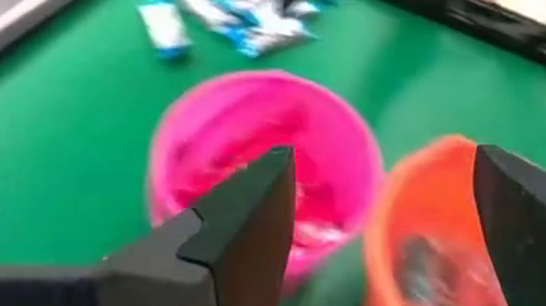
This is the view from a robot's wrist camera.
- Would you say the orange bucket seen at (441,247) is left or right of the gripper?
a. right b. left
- a. right
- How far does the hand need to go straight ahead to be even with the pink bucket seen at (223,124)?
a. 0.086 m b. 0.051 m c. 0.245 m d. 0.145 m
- c. 0.245 m
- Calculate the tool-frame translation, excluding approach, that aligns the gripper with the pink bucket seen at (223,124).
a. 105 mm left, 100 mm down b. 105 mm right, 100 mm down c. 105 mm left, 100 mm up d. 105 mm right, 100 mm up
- a. 105 mm left, 100 mm down
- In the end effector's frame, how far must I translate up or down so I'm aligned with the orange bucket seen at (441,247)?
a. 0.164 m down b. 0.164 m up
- a. 0.164 m down
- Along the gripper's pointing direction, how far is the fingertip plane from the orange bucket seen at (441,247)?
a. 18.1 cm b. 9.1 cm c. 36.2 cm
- a. 18.1 cm
